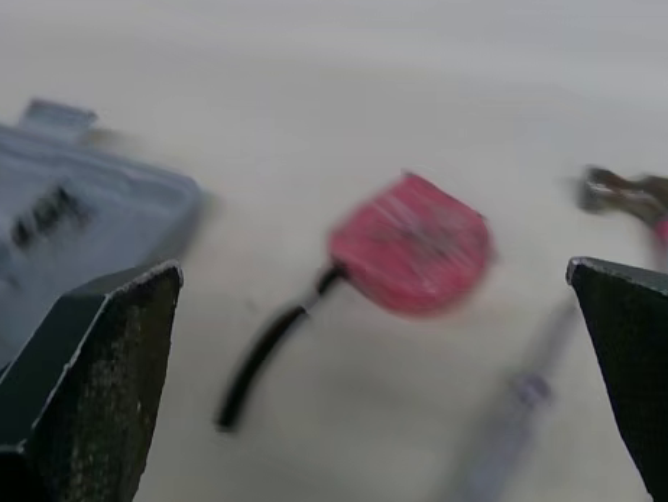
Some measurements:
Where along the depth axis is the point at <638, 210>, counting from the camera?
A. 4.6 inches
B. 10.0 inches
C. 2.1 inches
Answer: B
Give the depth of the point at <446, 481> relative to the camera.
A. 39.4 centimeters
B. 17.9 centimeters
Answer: B
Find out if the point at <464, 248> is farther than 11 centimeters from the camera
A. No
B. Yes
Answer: B
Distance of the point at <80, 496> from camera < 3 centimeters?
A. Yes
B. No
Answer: B
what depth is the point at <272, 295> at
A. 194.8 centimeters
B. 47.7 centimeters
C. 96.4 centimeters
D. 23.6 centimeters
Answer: D
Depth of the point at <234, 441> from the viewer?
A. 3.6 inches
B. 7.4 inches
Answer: B
